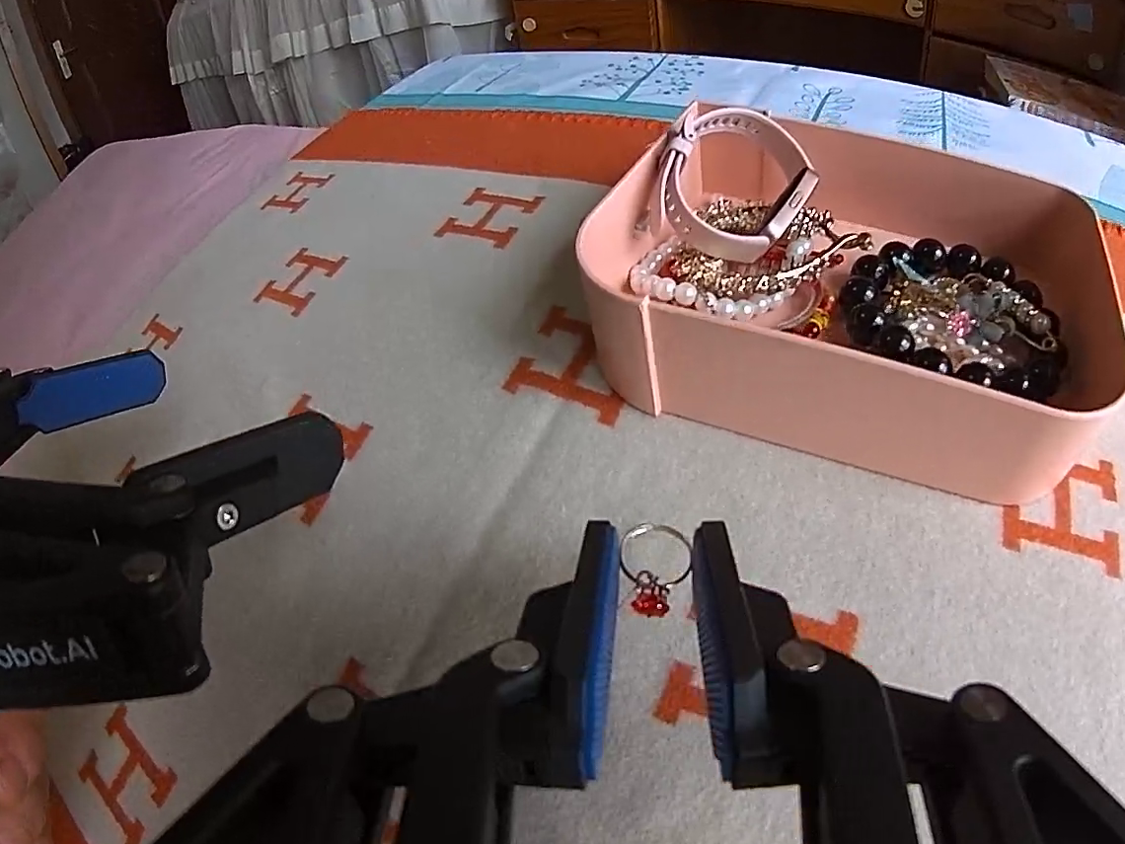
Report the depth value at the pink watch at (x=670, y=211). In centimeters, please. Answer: I'd say 21.1 cm.
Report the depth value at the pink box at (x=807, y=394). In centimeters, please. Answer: I'd say 16.2 cm.
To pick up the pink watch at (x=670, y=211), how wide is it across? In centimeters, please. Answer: I'd say 5.5 cm.
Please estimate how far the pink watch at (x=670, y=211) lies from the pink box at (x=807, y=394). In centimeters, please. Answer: Close to 8.9 cm.
